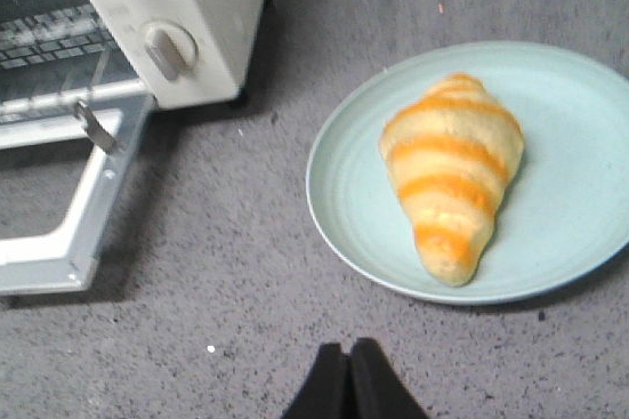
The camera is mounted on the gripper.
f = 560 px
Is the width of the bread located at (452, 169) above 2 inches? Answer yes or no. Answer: Yes.
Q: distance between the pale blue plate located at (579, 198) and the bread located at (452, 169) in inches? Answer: Roughly 3.0 inches.
